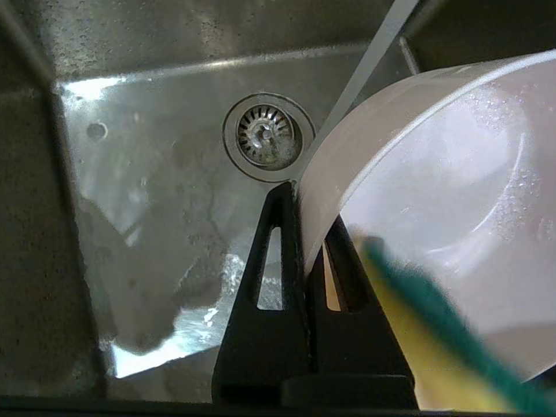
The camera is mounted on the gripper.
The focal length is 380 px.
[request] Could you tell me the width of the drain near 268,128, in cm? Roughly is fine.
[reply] 10 centimeters
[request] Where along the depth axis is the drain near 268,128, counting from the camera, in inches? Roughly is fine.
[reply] 18 inches
